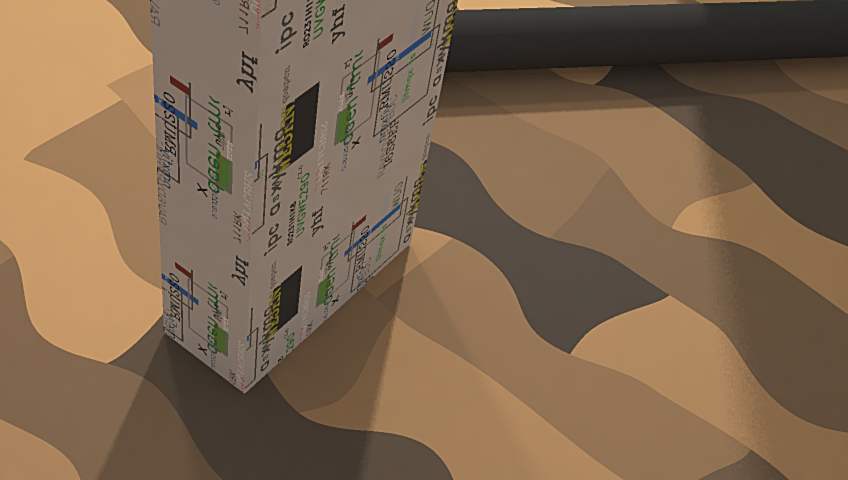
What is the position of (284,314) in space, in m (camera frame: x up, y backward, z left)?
(-0.023, -0.381, 0.043)

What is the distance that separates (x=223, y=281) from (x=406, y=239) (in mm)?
95

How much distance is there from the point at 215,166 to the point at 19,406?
0.369 feet

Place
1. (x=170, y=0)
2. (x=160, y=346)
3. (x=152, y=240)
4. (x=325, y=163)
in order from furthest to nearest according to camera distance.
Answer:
(x=152, y=240) > (x=160, y=346) > (x=325, y=163) > (x=170, y=0)

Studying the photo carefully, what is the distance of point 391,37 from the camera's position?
1.102ft

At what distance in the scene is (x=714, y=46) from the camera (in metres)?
0.516

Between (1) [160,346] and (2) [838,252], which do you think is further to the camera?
(2) [838,252]

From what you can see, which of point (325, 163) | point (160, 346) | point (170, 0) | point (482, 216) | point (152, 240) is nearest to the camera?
point (170, 0)

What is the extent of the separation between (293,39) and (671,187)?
8.96 inches

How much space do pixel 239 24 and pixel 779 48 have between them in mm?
312

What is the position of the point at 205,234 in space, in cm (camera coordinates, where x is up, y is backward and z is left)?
(0.2, -34.8, 6.2)

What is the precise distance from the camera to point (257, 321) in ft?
1.204

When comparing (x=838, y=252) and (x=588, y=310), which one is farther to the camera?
(x=838, y=252)

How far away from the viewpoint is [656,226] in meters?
0.464

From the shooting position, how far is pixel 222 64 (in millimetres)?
296

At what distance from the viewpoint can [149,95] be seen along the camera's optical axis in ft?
1.553

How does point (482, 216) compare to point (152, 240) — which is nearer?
point (152, 240)

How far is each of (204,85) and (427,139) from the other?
109mm

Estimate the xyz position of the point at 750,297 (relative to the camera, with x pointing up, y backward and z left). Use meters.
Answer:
(-0.021, -0.447, -0.119)

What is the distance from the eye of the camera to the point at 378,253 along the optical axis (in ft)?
1.377

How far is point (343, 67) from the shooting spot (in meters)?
0.322

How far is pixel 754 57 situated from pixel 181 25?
1.005 feet

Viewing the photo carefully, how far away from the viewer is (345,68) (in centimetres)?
32.4
